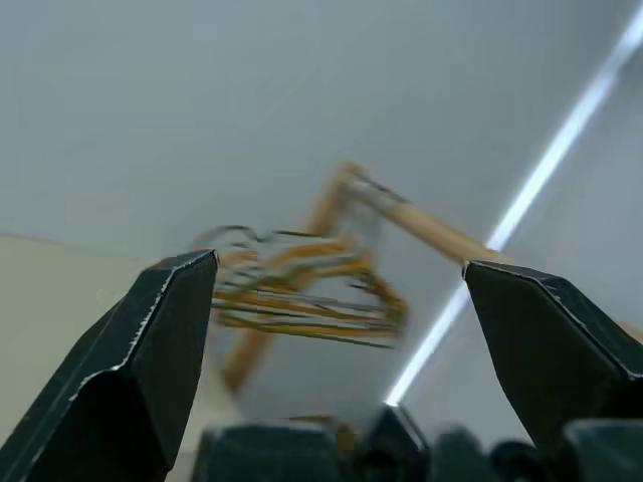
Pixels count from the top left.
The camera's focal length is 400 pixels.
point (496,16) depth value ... 818 millimetres.
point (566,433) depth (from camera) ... 51 millimetres.
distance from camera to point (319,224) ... 530 millimetres.
